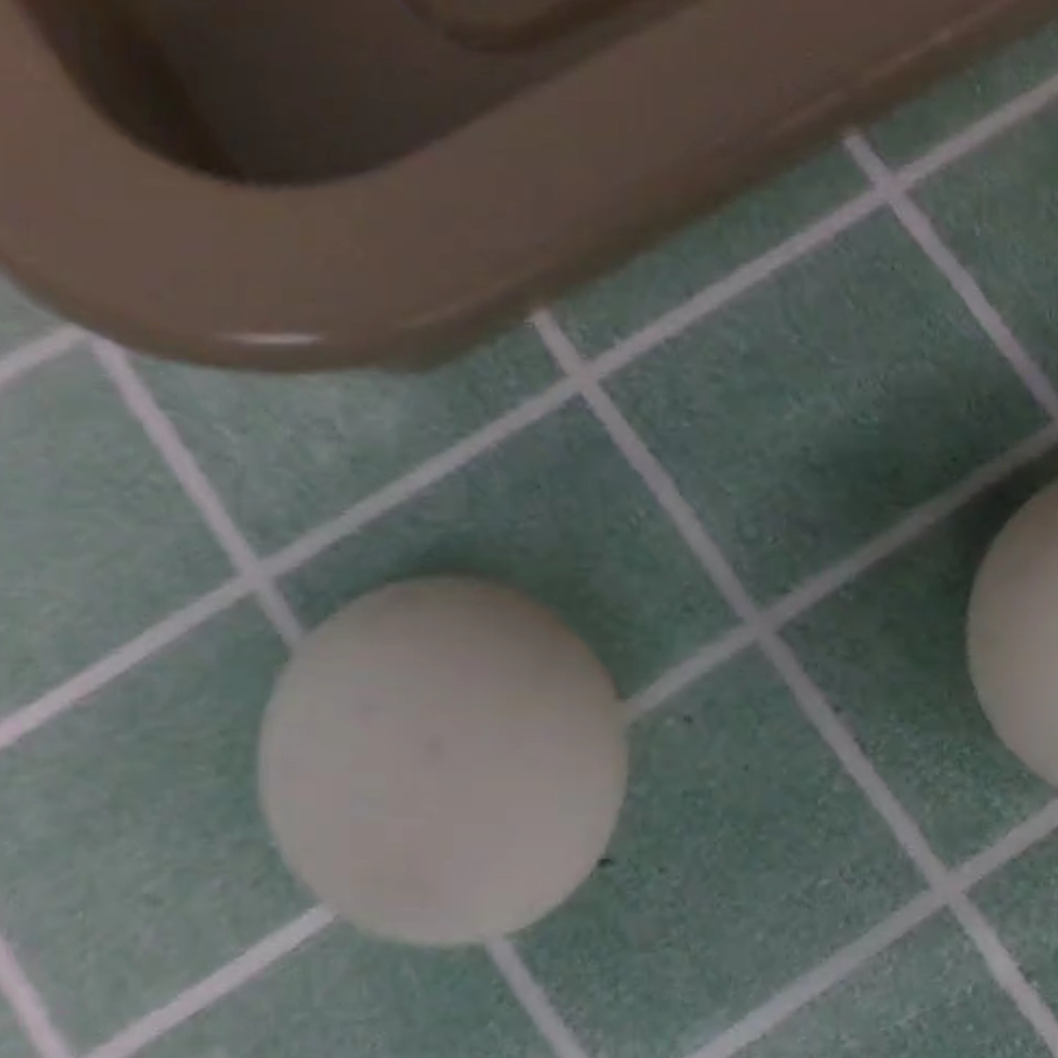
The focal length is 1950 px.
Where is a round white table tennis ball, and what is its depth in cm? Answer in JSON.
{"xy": [440, 719], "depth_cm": 19.7}
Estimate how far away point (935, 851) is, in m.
0.234
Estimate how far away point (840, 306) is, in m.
0.252
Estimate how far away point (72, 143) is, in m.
0.158
